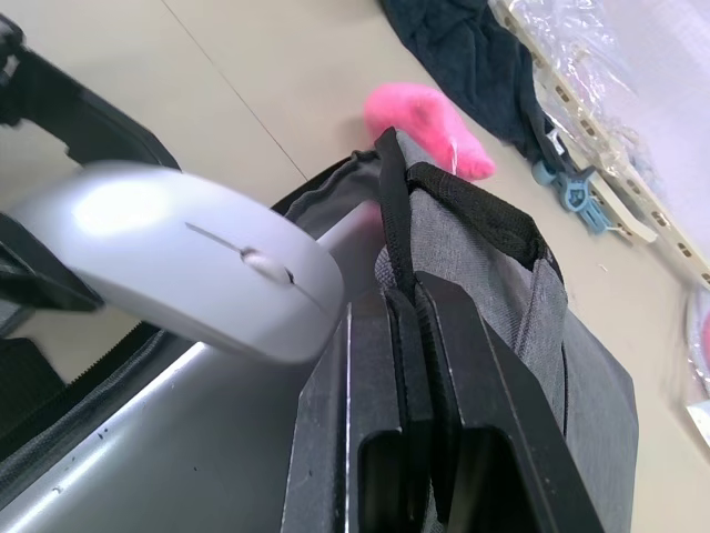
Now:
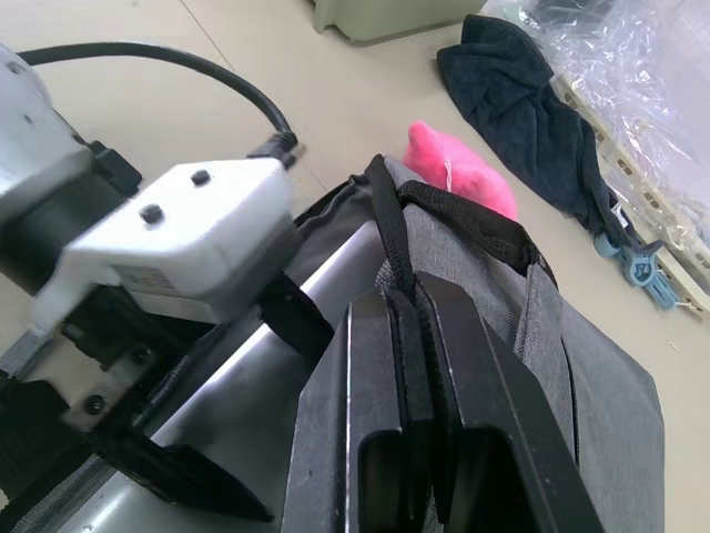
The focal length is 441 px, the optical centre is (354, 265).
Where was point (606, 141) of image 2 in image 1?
[544, 68]
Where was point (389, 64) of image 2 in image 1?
out of view
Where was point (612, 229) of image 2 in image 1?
[548, 155]
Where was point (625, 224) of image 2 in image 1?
[561, 151]
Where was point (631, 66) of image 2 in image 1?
out of view
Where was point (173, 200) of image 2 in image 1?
moved
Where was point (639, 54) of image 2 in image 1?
out of view
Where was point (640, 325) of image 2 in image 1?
[573, 249]
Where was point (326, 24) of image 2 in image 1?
out of view
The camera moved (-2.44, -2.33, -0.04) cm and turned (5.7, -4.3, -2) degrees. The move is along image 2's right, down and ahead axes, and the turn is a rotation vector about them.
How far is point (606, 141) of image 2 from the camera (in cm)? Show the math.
Same point in image 1: (544, 68)
Lens distortion: small
Corrected for the turn = (544, 68) rotated by (-5.7, 4.3, 2) degrees = (582, 120)
Parallax in x = 582 − 606 = -24 px
Pixels from centre = 582 − 354 = 228 px
Depth = (focal length × move right − pixels from centre × move ahead) / parallax = (441 × (-2.44) − 228 × (-0.04)) / (-24) = (-1076.04 − (-9.12)) / (-24) = -1066.92 / (-24) = 44.5 cm
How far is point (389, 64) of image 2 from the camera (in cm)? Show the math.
Same point in image 1: out of view, so can't triangulate
Depth by eye ≈ 43.5 cm
